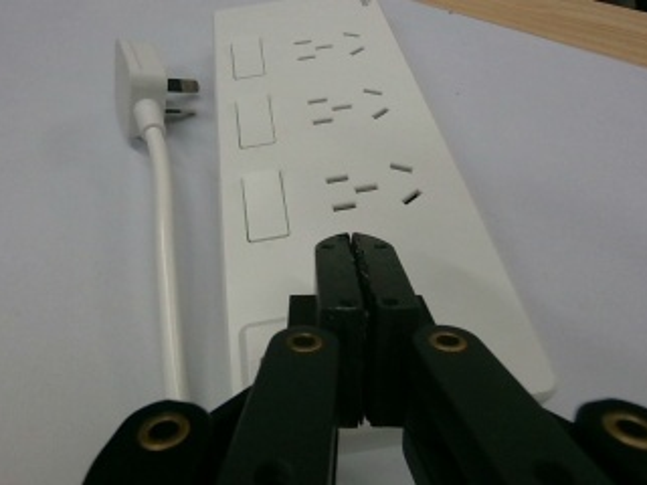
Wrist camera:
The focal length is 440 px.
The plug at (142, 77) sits 18.3cm from the camera.
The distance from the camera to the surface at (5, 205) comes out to 19.1cm.
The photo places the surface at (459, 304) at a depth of 12.7cm.
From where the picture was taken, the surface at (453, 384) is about 5.6cm away.
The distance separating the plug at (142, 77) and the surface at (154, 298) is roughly 9.4cm.
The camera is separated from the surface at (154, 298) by 16.1cm.
